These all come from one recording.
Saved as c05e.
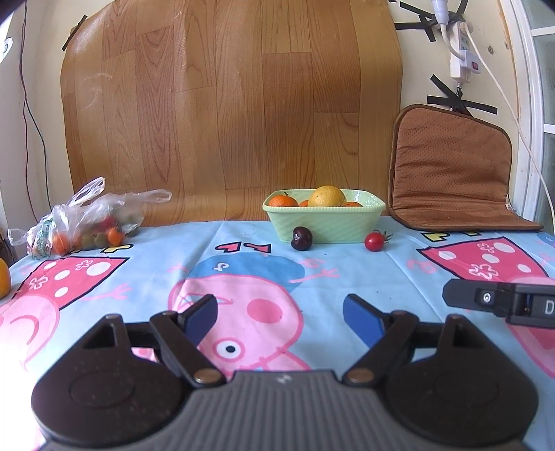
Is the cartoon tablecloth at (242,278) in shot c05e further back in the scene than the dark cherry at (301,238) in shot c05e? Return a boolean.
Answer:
False
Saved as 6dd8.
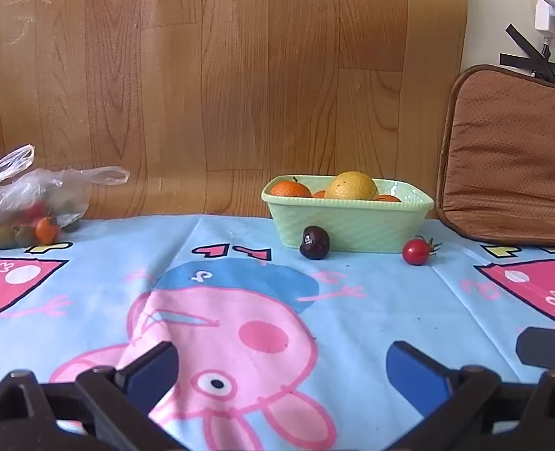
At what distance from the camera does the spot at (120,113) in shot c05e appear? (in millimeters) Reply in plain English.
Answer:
The spot at (120,113) in shot c05e sits 421 mm from the camera.
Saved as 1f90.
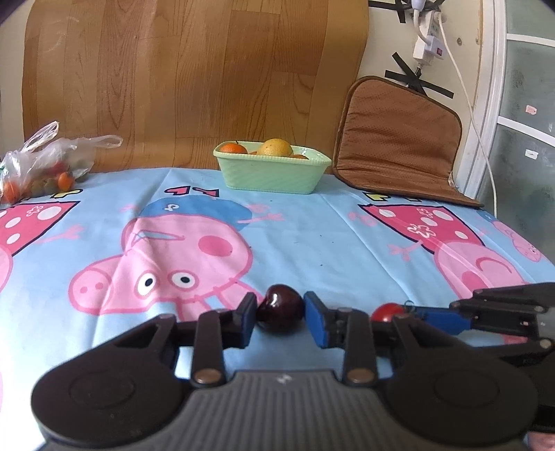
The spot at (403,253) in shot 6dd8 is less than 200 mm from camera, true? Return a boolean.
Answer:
False
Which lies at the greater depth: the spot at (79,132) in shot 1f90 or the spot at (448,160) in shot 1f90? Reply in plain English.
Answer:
Of the pair the spot at (79,132) in shot 1f90 and the spot at (448,160) in shot 1f90, the one farther out is the spot at (448,160) in shot 1f90.
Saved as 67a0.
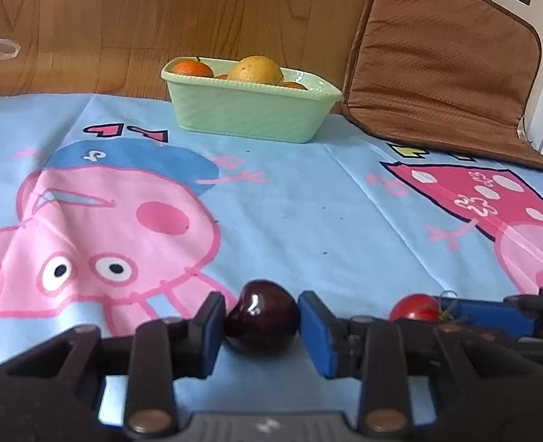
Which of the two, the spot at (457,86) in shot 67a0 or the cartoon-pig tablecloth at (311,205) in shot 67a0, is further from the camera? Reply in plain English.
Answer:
Of the spot at (457,86) in shot 67a0 and the cartoon-pig tablecloth at (311,205) in shot 67a0, the camera is farther from the spot at (457,86) in shot 67a0.
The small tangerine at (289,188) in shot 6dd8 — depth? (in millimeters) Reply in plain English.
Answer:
Relative to the camera, the small tangerine at (289,188) in shot 6dd8 sits at a depth of 364 mm.
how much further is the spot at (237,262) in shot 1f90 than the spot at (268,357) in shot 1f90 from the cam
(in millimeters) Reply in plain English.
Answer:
The extra depth of the spot at (237,262) in shot 1f90 over the spot at (268,357) in shot 1f90 is 72 mm.
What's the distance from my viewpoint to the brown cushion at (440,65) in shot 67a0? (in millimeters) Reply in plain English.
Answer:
The distance from the camera to the brown cushion at (440,65) in shot 67a0 is 531 mm.
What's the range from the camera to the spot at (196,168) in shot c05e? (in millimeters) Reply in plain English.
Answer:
The photo places the spot at (196,168) in shot c05e at a depth of 479 mm.
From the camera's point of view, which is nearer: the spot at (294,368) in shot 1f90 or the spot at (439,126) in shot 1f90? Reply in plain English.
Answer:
Comparing the spot at (294,368) in shot 1f90 with the spot at (439,126) in shot 1f90, the nearer to the camera is the spot at (294,368) in shot 1f90.
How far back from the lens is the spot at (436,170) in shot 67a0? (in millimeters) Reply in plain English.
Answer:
Relative to the camera, the spot at (436,170) in shot 67a0 sits at a depth of 377 mm.
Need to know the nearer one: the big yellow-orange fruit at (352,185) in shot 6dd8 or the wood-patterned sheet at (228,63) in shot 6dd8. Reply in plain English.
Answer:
Of the big yellow-orange fruit at (352,185) in shot 6dd8 and the wood-patterned sheet at (228,63) in shot 6dd8, the one in front from the camera's view is the big yellow-orange fruit.
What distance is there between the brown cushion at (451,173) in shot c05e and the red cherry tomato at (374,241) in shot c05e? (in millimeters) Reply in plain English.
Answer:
Going straight from the brown cushion at (451,173) in shot c05e to the red cherry tomato at (374,241) in shot c05e covers 334 mm.
